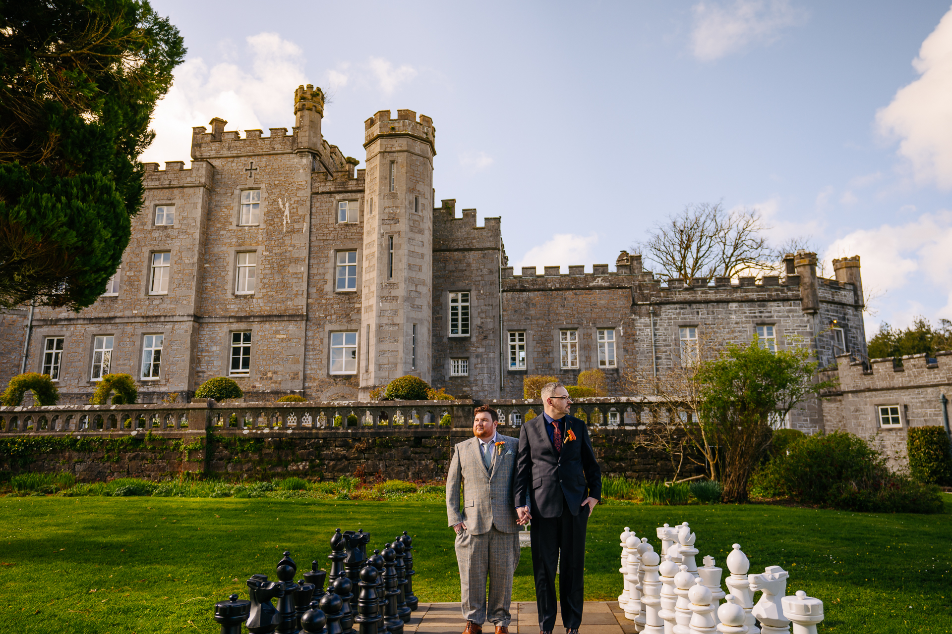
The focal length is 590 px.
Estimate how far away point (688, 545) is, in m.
4.117
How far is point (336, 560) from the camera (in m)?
3.943
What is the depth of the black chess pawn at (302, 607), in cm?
310.0
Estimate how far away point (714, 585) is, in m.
3.402
